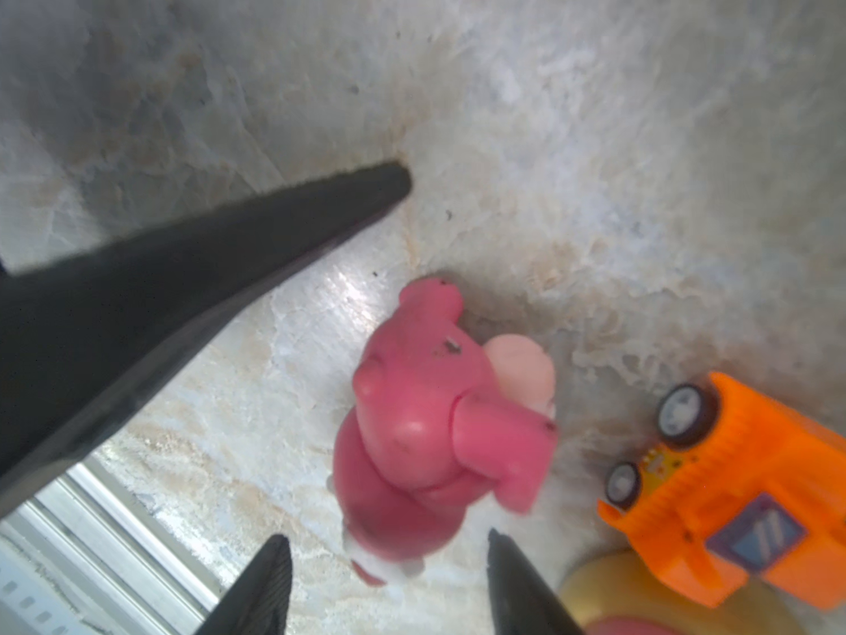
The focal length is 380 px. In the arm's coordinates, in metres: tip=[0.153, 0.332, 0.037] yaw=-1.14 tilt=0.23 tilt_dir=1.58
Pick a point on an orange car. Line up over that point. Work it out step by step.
Orange car: pixel (740, 500)
Where the gripper would land: (402, 482)
Error right in the picture: about 0.069 m
Error up in the picture: about 0.029 m, ignoring height (the point only appears below the landing spot because of the viewpoint)
Picture right, in the arm's axes = (cos(yaw), sin(yaw)) = (cos(-1.14), sin(-1.14)) = (0.418, -0.909)
Picture up, in the arm's axes = (-sin(yaw), cos(yaw)) = (0.909, 0.418)
Move = error right * picture right + error up * picture up = 0.069 * (0.418, -0.909) + 0.029 * (0.909, 0.418) = (0.055, -0.051) m
New position = tip + move = (0.153, 0.332) + (0.055, -0.051) = (0.208, 0.281) m
Length of the move = sqrt(0.055^2 + (-0.051)^2) = 0.075 m
Lined up before moving (within 0.02 m)? 0.075 >= 0.02, so no
